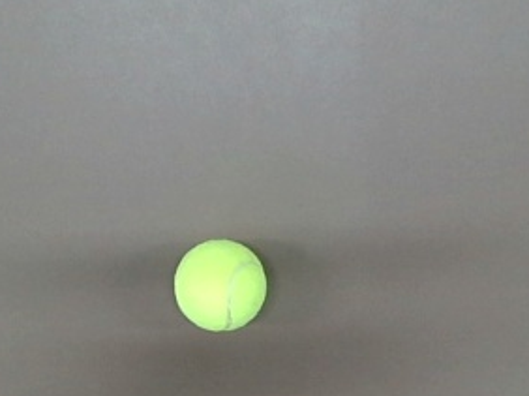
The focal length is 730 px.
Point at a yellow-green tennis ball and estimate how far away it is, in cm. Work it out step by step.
Pixel: (218, 276)
Edge pixels: (175, 286), (267, 286)
Span in pixels = 267 − 175 = 92 px
Physical span ≈ 6.3 cm
Distance = focal length × physical span / span in pixels = 730 × 6.3 / 92 = 50.0 cm
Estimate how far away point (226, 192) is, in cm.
51.8
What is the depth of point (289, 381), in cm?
54.7
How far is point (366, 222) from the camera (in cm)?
52.2
